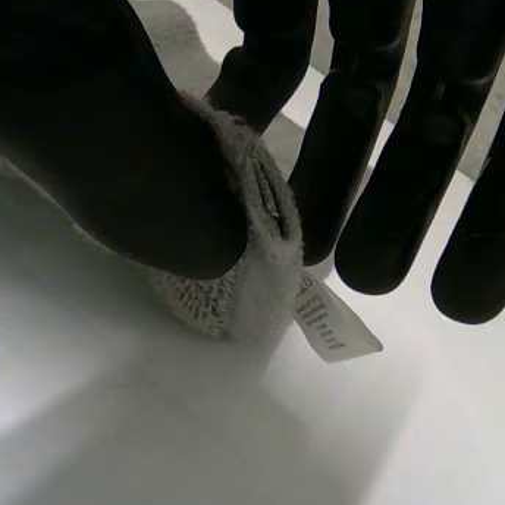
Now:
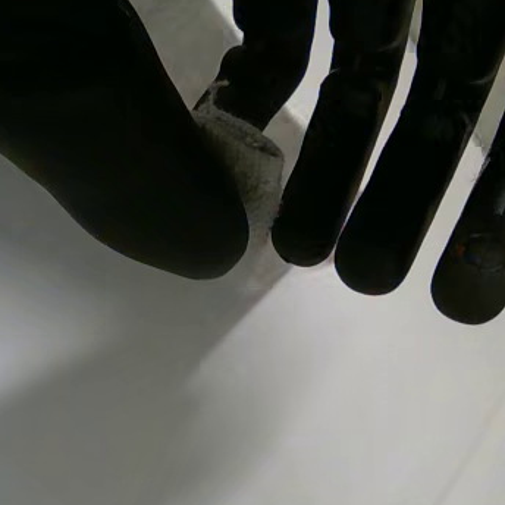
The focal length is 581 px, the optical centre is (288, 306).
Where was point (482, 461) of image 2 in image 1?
out of view
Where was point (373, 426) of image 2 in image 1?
out of view
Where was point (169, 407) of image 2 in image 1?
out of view
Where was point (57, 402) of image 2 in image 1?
out of view
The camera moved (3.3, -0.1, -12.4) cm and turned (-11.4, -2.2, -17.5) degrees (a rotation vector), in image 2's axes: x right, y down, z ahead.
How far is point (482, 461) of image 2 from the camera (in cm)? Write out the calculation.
Same point in image 1: out of view, so can't triangulate
Estimated depth ~ 42.3 cm
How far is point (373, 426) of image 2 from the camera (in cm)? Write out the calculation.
Same point in image 1: out of view, so can't triangulate
Estimated depth ~ 36.2 cm
